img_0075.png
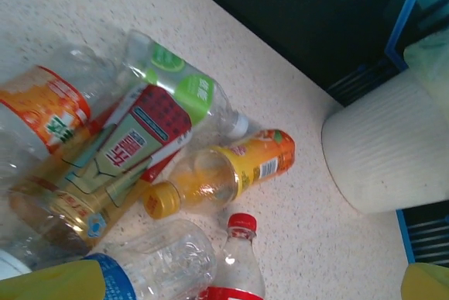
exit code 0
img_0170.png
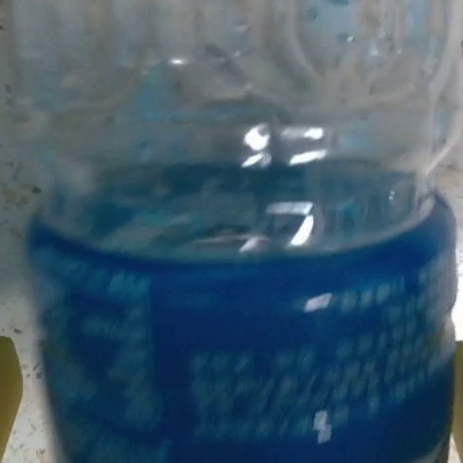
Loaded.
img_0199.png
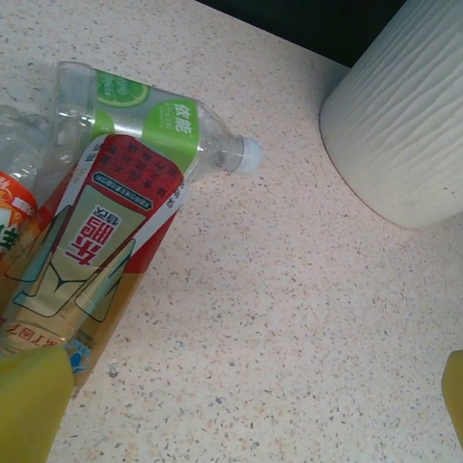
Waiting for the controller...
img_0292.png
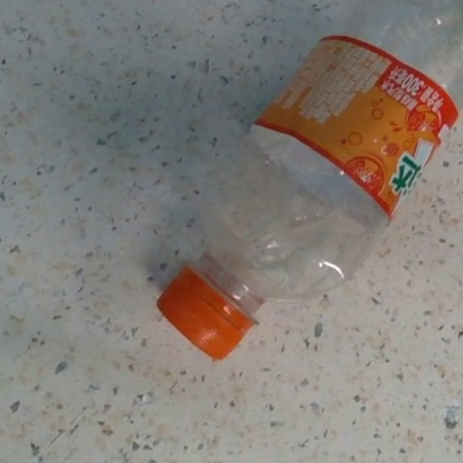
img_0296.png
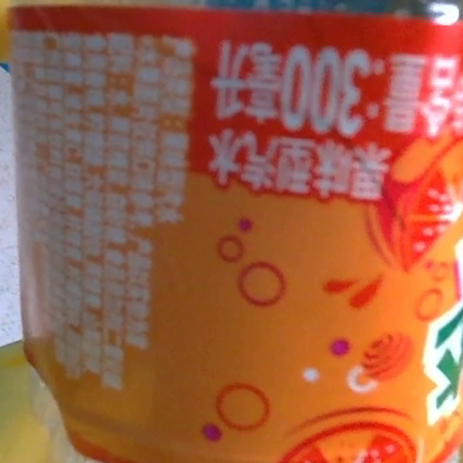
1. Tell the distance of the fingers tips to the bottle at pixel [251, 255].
1.8 inches
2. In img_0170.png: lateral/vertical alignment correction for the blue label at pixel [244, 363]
right: 0.1 inches / up: 0.7 inches
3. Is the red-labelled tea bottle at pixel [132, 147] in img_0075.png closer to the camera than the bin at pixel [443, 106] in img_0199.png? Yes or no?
yes
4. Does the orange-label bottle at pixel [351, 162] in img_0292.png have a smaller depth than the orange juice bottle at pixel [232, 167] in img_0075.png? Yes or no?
yes
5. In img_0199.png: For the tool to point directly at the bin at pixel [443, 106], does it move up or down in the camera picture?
up
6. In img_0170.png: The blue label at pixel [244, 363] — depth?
2.8 inches
